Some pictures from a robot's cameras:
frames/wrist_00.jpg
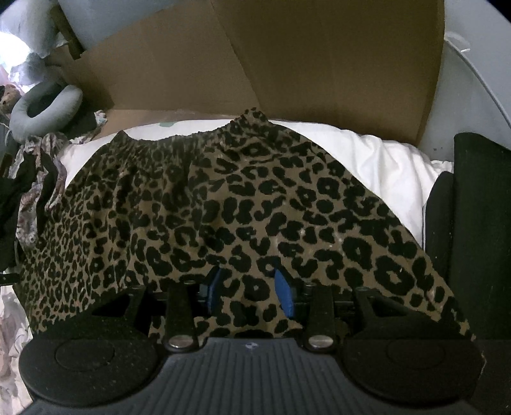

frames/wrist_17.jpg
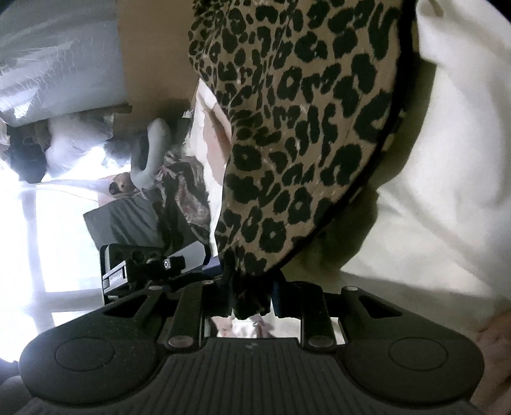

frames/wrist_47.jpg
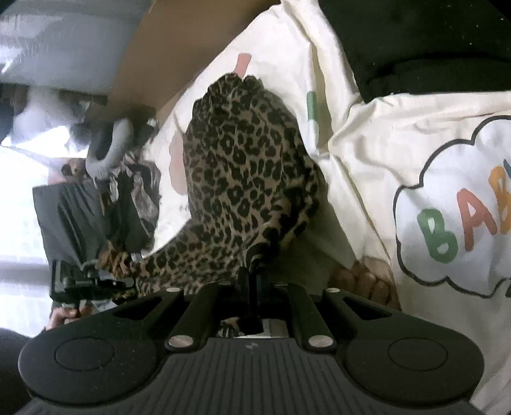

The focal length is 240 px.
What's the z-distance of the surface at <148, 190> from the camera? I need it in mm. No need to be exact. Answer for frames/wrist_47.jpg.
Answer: Its depth is about 648 mm.
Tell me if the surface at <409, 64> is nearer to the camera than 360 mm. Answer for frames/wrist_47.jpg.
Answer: yes
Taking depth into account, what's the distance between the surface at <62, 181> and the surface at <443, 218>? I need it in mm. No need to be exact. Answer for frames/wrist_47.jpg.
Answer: They're about 1236 mm apart.
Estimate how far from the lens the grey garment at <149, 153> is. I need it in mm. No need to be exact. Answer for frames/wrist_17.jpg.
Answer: Maybe 744 mm.
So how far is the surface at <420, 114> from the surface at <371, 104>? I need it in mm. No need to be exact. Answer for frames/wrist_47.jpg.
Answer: It's about 52 mm.
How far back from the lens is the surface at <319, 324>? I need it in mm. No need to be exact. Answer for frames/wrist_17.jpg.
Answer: Estimated at 65 mm.
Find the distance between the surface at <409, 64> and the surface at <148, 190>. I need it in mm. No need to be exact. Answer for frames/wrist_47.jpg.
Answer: It's about 674 mm.
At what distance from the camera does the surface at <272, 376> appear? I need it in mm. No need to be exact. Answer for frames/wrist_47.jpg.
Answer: Around 45 mm.
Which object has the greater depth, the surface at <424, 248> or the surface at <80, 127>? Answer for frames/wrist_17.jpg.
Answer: The surface at <80, 127> is further away.
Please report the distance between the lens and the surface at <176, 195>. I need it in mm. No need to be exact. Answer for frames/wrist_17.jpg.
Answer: Its depth is about 585 mm.
